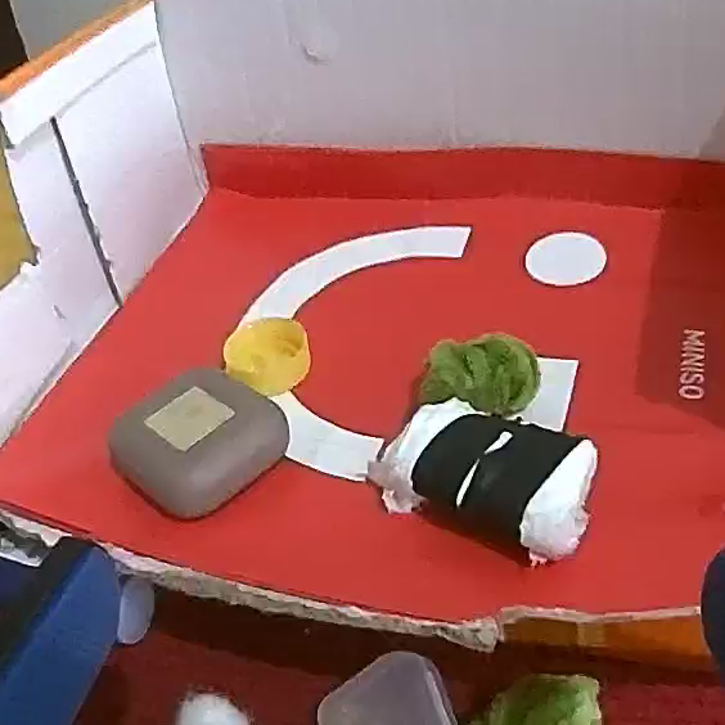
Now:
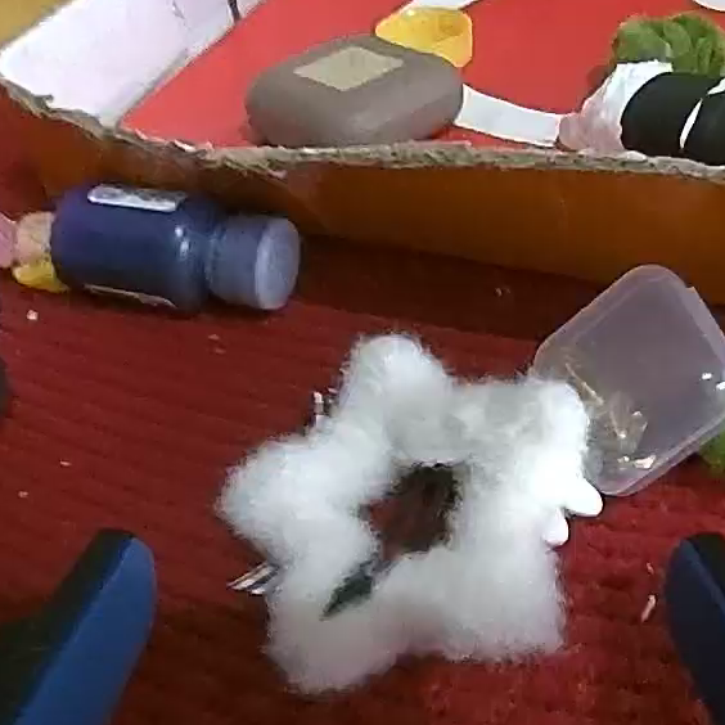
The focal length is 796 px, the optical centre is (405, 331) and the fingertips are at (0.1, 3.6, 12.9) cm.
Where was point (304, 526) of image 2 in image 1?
out of view
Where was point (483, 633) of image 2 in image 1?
out of view
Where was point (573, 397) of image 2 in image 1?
out of view
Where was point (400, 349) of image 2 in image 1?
[214, 708]
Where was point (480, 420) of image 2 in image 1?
out of view
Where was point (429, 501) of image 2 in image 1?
out of view
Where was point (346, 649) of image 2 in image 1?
out of view
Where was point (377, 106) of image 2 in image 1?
[209, 461]
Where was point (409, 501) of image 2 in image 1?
out of view
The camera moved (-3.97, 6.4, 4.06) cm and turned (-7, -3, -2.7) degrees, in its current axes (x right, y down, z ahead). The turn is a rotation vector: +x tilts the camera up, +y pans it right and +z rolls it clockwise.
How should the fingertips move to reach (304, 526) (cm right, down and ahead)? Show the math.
Match in image 1: out of view, so can't triangulate
Estimated depth ≈ 13.0 cm
Right of the camera = (x − centre x) × depth / focal length = (304 − 405) × 13.0 / 796 = -1.6 cm
Down from the camera = (y − centre y) × depth / focal length = (526 − 331) × 13.0 / 796 = 3.2 cm
From the fingertips = (right, down, depth) − fingertips = (-1.6, 3.2, 13.0) − (0.1, 3.6, 12.9) = (-1.7, -0.4, 0.1) cm
Between the fingers? yes
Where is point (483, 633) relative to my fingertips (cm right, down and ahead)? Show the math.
Match in image 1: out of view, so can't triangulate
Estimated depth ≈ 11.0 cm
Right of the camera ≈ 1.1 cm
Down from the camera ≈ 4.4 cm
From the fingertips = (right, down, depth) − fingertips = (1.1, 4.4, 11.0) − (0.1, 3.6, 12.9) = (1.0, 0.8, -1.9) cm
Between the fingers? yes
